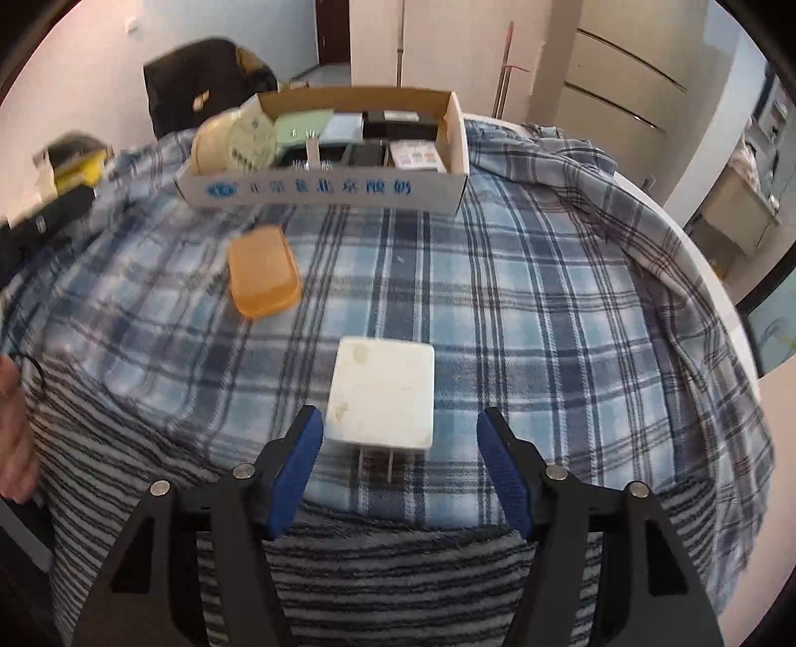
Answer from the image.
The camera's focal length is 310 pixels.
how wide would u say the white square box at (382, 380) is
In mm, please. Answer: Just about 44 millimetres.
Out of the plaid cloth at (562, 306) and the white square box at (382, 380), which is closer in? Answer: The white square box is nearer.
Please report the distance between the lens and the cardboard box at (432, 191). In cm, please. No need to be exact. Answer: Roughly 20 centimetres.
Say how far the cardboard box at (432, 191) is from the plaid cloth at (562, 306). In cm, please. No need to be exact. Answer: Around 12 centimetres.
